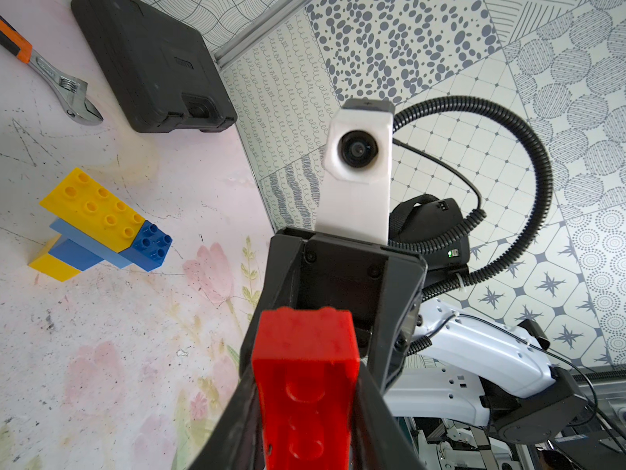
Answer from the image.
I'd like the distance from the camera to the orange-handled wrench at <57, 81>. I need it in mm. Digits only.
307
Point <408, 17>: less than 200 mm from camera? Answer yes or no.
No
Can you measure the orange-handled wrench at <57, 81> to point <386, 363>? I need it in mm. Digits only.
454
